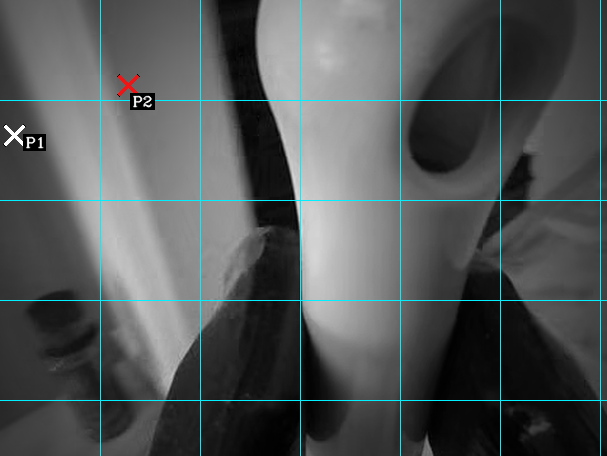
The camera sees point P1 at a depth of 91.0 centimeters.
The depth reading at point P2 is 59.5 centimeters.
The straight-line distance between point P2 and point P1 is 43.5 centimeters.
